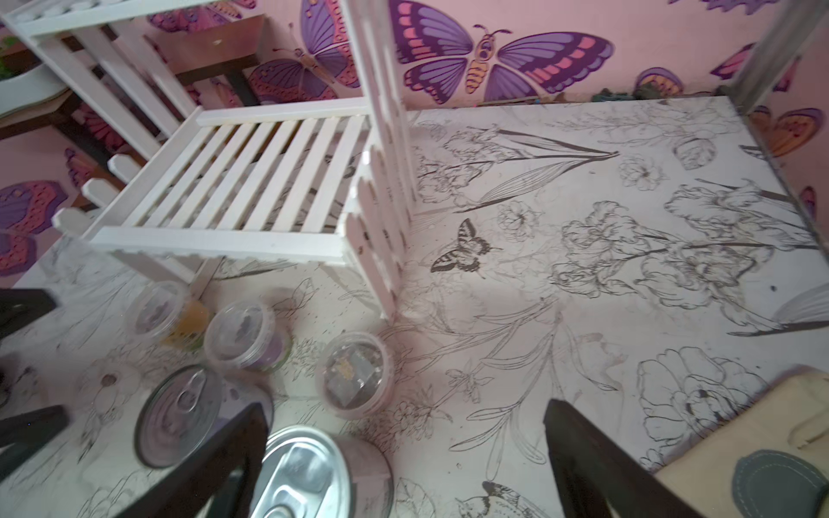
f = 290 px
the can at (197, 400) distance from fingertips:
24 centimetres
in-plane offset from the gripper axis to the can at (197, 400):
left: 18 centimetres, down: 13 centimetres
